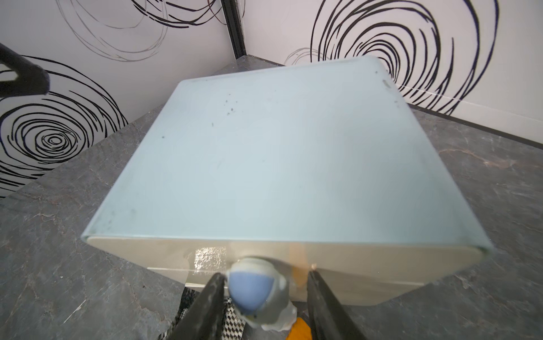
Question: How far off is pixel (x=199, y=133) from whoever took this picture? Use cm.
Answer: 12.0 centimetres

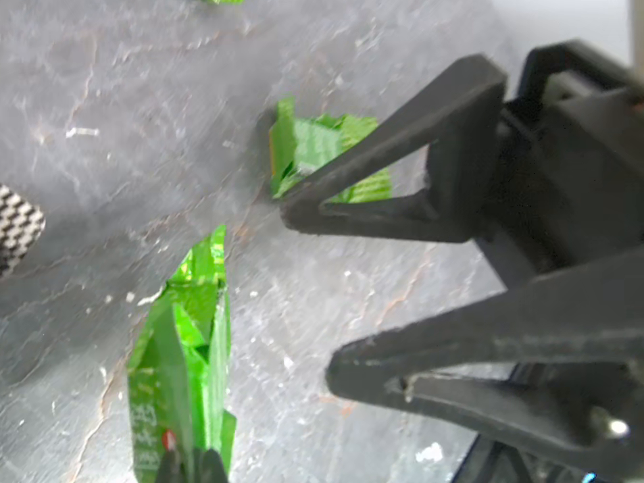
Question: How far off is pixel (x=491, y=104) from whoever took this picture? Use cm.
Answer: 16.4 centimetres

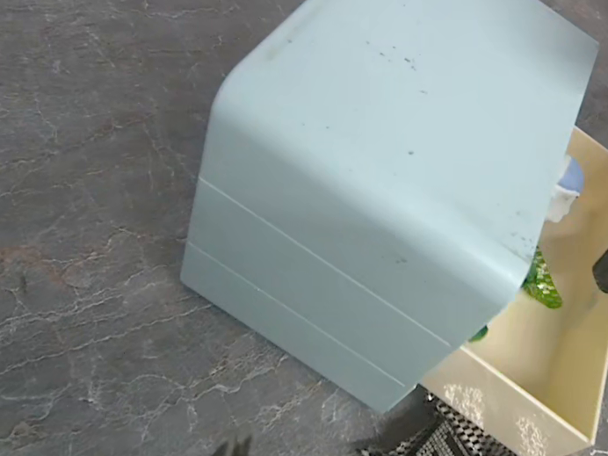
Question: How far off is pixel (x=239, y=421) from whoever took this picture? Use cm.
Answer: 33.6 centimetres

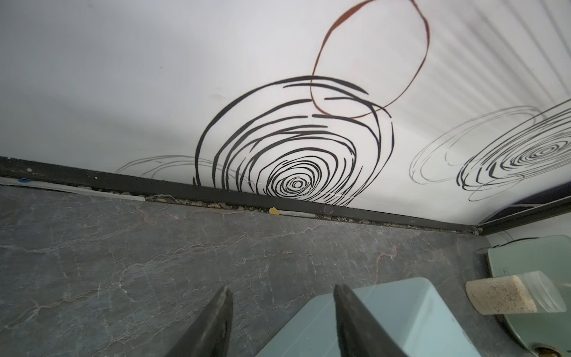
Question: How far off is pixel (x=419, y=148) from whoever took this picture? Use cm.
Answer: 33.3 centimetres

